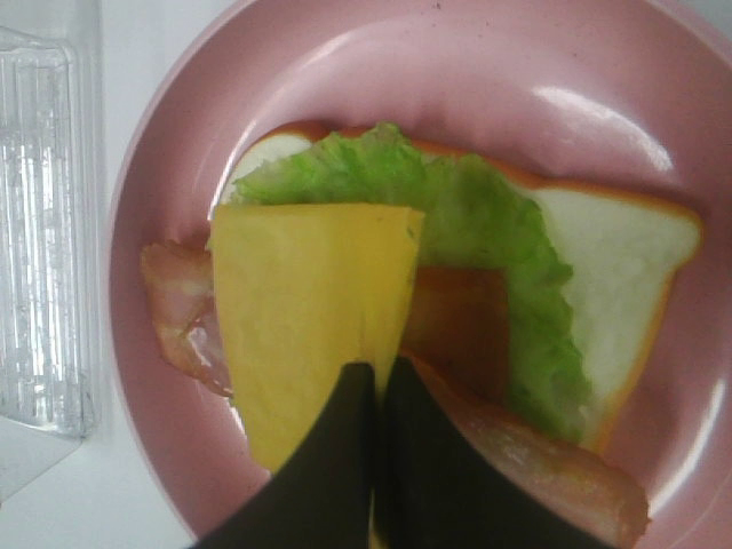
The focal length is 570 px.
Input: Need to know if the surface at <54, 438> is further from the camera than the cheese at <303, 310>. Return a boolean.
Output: True
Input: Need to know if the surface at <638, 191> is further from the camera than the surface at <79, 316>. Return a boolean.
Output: False
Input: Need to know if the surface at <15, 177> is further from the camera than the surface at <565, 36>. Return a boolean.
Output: True
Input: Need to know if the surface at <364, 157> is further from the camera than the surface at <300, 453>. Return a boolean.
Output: True
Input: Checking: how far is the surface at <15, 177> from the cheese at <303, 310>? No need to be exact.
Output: 7 in.
